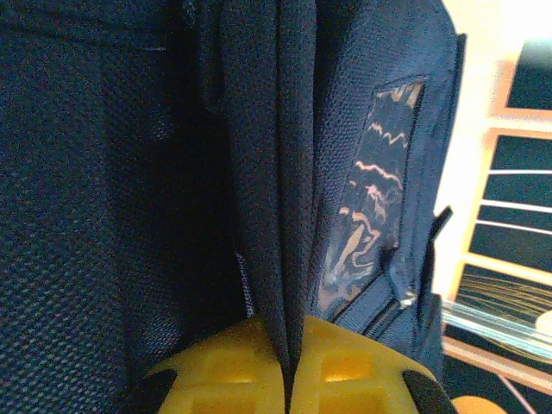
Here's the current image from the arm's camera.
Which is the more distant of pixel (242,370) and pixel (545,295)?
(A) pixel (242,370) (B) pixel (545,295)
B
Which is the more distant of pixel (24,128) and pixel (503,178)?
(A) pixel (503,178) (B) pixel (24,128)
A
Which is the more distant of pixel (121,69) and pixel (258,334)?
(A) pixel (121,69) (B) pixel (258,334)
B
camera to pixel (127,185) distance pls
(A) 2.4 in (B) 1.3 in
A
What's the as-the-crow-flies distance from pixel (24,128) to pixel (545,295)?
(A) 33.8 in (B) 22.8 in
A
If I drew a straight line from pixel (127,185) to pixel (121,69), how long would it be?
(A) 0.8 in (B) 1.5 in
A
